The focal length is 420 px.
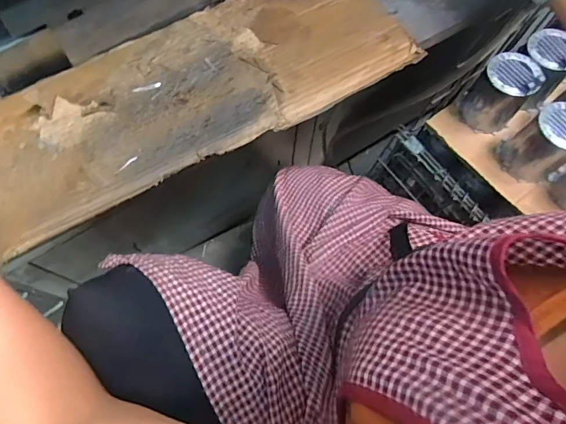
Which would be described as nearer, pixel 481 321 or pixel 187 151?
pixel 481 321

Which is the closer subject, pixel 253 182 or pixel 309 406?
pixel 309 406

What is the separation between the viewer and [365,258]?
21.15 inches

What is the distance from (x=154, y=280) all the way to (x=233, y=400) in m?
0.132

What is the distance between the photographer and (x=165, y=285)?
15.80 inches

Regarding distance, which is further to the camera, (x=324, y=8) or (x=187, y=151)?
(x=324, y=8)

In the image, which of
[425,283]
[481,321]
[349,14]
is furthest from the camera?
[349,14]

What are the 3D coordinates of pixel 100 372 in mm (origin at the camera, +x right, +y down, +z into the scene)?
(-162, 142, 367)

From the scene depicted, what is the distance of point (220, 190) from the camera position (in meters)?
1.040

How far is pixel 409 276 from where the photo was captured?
33.0 cm

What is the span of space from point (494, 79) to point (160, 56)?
52.1cm

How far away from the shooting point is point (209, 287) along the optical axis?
16.73 inches

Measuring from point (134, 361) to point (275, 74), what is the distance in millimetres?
357

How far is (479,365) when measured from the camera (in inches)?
9.08

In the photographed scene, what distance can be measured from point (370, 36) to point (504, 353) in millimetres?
432

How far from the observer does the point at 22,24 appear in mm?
453

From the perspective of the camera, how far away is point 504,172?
761 mm

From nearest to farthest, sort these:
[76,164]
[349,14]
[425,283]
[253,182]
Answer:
[425,283], [76,164], [349,14], [253,182]

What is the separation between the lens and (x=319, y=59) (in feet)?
1.730

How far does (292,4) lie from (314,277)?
0.358 metres

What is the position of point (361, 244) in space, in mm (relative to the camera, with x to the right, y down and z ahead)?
(100, 41, 550)

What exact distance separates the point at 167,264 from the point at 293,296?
0.535 ft

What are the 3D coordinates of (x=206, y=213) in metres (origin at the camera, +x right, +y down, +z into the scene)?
(-0.195, 0.004, 1.073)
